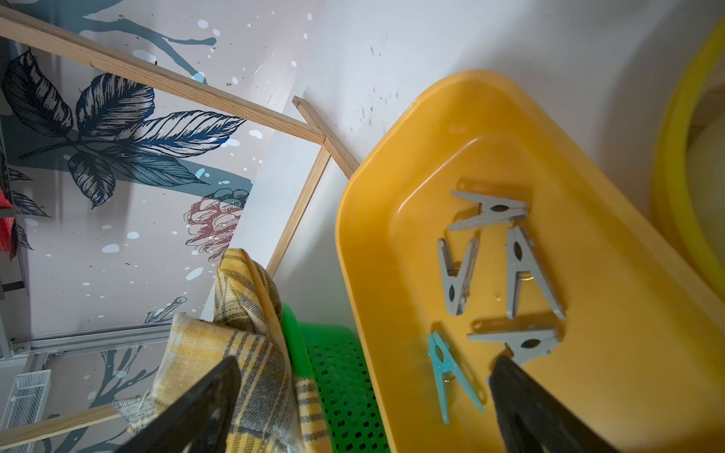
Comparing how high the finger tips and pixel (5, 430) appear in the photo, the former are higher.
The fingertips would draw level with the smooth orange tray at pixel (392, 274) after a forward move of 5.0 inches.
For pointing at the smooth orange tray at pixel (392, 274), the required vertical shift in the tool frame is down.
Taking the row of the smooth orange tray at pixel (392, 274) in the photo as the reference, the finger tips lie below it.
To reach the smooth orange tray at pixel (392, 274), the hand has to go right.
